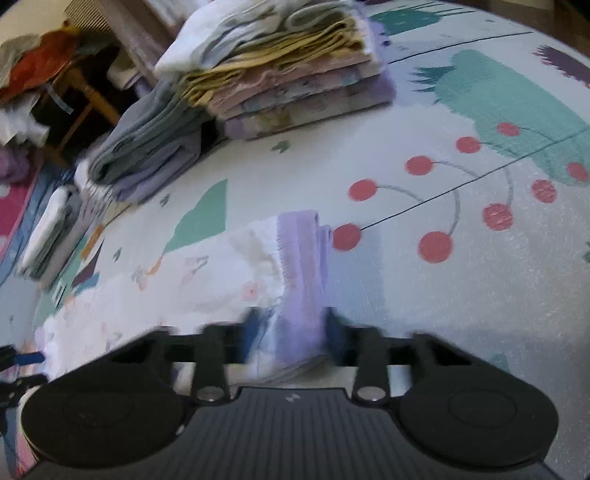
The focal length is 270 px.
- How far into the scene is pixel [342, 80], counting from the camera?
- 238 mm.
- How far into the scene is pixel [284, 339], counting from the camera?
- 131 mm.
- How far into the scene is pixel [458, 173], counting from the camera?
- 178 mm.
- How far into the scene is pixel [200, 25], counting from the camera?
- 225 mm.
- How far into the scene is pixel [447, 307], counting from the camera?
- 137 mm.
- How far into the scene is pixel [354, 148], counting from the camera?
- 244 mm.
